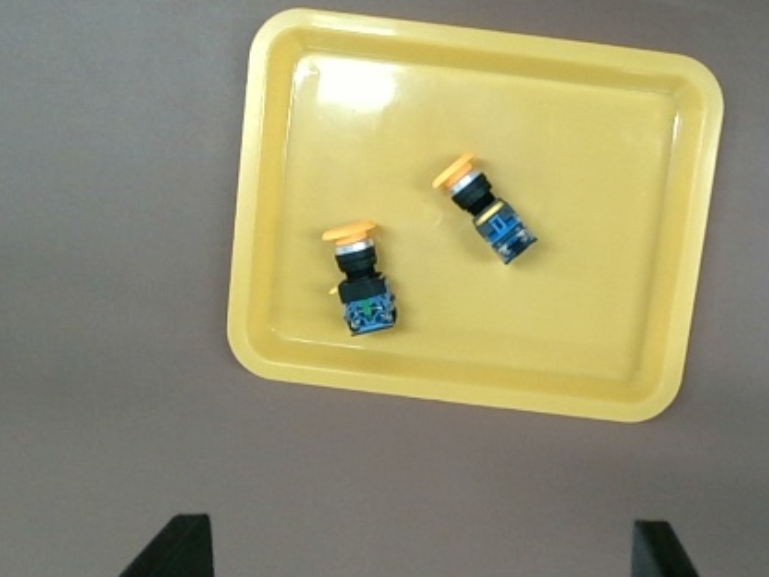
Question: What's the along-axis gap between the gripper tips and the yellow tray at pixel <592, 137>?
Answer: 381 mm

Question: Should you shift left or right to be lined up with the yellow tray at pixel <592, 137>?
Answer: right

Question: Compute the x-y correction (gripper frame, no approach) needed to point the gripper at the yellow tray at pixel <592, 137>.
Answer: 100 mm right, 118 mm up

